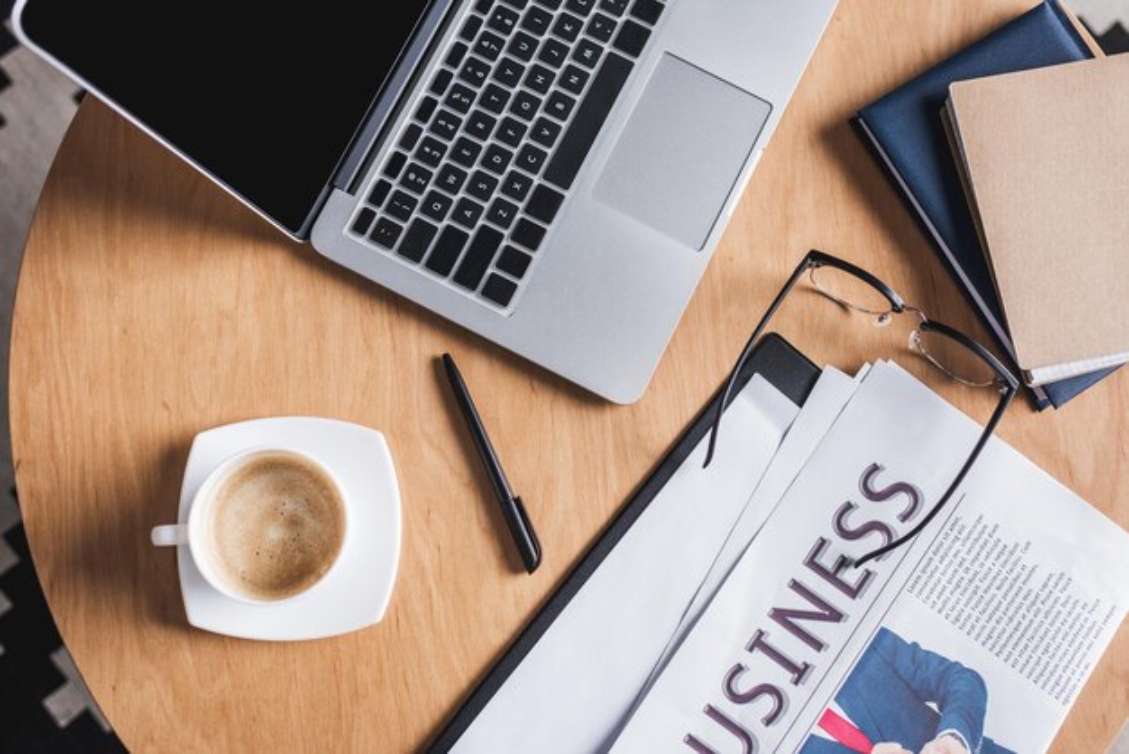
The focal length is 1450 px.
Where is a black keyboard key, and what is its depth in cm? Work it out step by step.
Location: (588, 121)
Endpoints: (554, 183), (621, 58)
Apparent span = sqrt((621 - 554)**2 + (183 - 58)**2) = 142 px
True span ~ 9.0 cm
Distance from the camera = focal length * true span / apparent span = 1450 * 9.0 / 142 = 91.9 cm
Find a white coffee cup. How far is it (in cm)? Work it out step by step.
Location: (204, 520)
Endpoints: (156, 545), (343, 489)
Apparent span = sqrt((343 - 156)**2 + (545 - 489)**2) = 195 px
True span ~ 11.8 cm
Distance from the camera = focal length * true span / apparent span = 1450 * 11.8 / 195 = 87.7 cm
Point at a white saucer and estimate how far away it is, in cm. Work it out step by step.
Location: (359, 547)
Endpoints: (276, 639), (338, 422)
Apparent span = sqrt((338 - 276)**2 + (639 - 422)**2) = 226 px
True span ~ 14.0 cm
Distance from the camera = focal length * true span / apparent span = 1450 * 14.0 / 226 = 89.8 cm
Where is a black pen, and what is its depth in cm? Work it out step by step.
Location: (496, 473)
Endpoints: (444, 354), (536, 569)
Apparent span = sqrt((536 - 444)**2 + (569 - 354)**2) = 234 px
True span ~ 14.6 cm
Distance from the camera = focal length * true span / apparent span = 1450 * 14.6 / 234 = 90.5 cm
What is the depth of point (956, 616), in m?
0.91
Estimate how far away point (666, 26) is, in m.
0.92
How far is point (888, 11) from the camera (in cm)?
95.2
